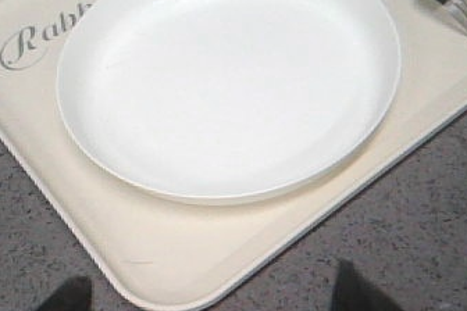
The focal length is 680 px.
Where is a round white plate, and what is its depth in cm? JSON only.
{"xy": [224, 75], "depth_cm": 37.7}
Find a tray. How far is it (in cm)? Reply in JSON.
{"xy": [171, 256], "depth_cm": 31.6}
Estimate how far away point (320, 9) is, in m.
0.40
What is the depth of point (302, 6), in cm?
40.1
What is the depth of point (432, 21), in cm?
38.5
